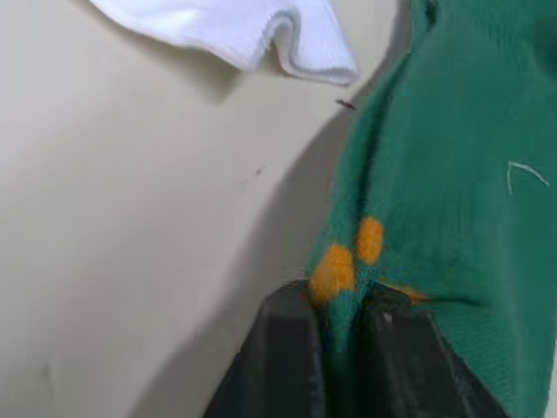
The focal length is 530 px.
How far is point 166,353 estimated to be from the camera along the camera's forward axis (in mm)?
100

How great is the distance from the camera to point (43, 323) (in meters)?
0.094

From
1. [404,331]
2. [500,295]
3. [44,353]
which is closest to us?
[404,331]

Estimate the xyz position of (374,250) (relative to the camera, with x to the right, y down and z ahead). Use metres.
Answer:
(0.017, 0.007, 0.093)

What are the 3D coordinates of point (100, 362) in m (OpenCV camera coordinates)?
(-0.032, 0.028, 0.095)

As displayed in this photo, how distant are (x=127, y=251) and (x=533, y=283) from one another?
0.105 m

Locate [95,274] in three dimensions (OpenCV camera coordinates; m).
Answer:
(-0.036, 0.013, 0.103)

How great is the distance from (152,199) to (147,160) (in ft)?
0.035

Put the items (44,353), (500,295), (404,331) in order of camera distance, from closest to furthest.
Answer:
(404,331) < (44,353) < (500,295)

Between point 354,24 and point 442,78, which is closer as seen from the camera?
point 442,78

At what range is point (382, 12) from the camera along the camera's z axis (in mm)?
206

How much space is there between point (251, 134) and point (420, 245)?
0.052m

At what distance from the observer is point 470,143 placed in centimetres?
15.3

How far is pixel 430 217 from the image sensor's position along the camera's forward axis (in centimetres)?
12.4

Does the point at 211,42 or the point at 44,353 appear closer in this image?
the point at 44,353

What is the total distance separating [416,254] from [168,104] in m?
0.070

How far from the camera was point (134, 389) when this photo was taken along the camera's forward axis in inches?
3.72

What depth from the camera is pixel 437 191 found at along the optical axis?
0.131 metres

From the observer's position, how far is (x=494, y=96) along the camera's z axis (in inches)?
6.88

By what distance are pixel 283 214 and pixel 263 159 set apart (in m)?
0.017

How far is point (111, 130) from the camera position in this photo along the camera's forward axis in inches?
4.84

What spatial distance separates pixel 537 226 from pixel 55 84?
0.135m
